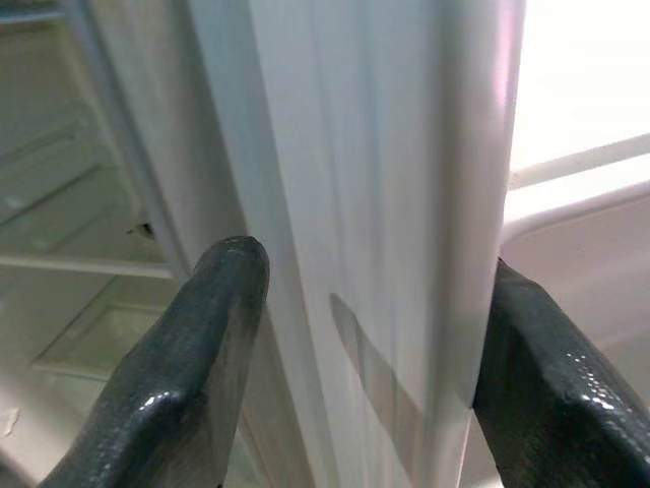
I want to know how far the surface at column 430, row 395 is from the camera.
a. 0.086 m
b. 0.041 m
c. 0.181 m
a.
is the surface at column 327, row 227 further away than 0.2 m from cam
a. Yes
b. No
b.
From where this photo was taken, how far away is the surface at column 441, row 281?
a. 0.129 m
b. 0.038 m
c. 0.070 m
d. 0.239 m
c.
The surface at column 550, row 453 — depth?
a. 0.127 m
b. 0.061 m
b.
Depth-wise, which is further back, the surface at column 380, row 273 or the surface at column 472, row 142?
a. the surface at column 380, row 273
b. the surface at column 472, row 142
a.
does the camera sit more than 0.2 m from the surface at column 483, row 353
a. Yes
b. No
b.
Quick check: how far is the surface at column 327, row 227 from the surface at column 472, row 142?
a. 0.067 m
b. 0.045 m
b.
How far do you reckon the surface at column 380, row 273 is from the surface at column 550, row 453?
a. 0.040 m
b. 0.068 m
c. 0.023 m
d. 0.117 m
a.
